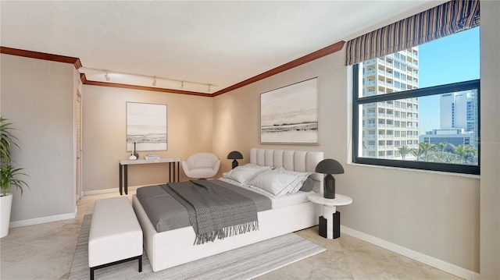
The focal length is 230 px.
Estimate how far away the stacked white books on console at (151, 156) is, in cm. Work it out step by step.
Opposite edges: (144, 157), (160, 156)
True size ≈ 36.7 cm
Apparent size = √((160 − 144)² + (157 − 156)²) = 16 px
Depth = focal length × true size / apparent size = 230 × 36.7 / 16 = 527.6 cm
